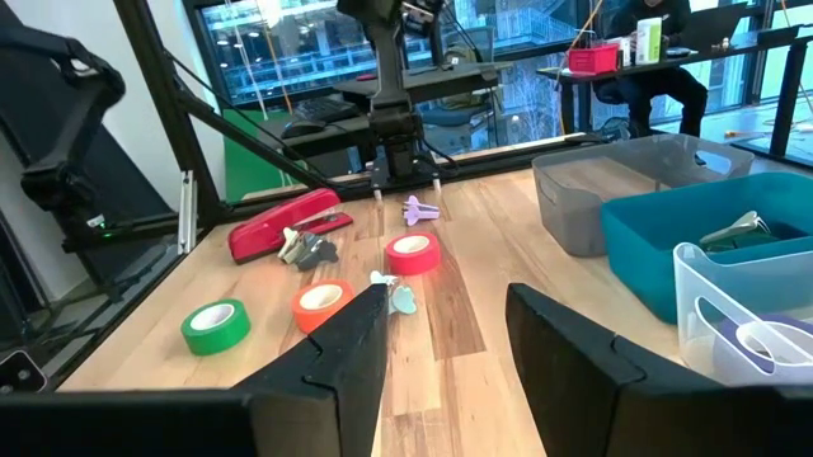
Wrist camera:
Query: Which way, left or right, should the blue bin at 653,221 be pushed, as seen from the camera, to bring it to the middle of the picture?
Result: left
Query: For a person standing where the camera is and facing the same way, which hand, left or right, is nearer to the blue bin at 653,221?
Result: right
